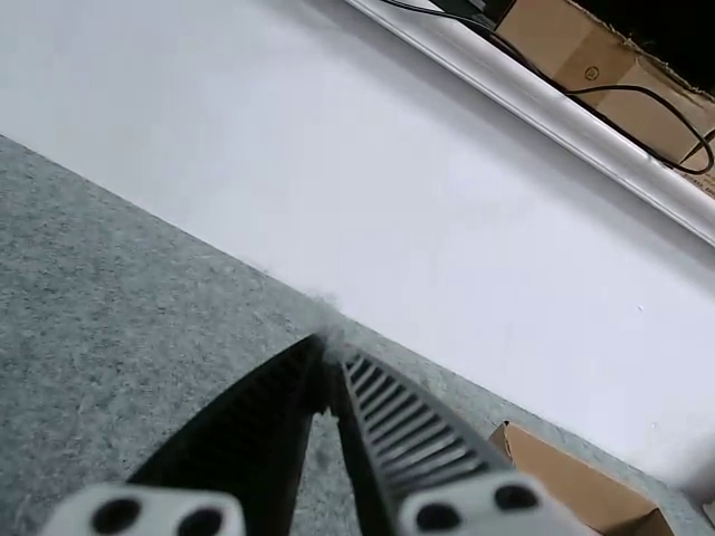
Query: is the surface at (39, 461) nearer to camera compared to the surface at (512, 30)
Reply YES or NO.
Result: YES
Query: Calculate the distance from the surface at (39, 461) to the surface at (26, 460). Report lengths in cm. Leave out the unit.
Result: 0.5
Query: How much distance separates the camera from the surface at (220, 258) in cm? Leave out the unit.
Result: 45.9
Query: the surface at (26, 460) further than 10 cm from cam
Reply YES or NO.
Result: YES
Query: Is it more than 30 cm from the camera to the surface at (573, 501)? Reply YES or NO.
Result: YES
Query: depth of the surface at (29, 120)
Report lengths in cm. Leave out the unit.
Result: 42.6
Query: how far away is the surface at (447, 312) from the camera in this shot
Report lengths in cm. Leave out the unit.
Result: 49.9
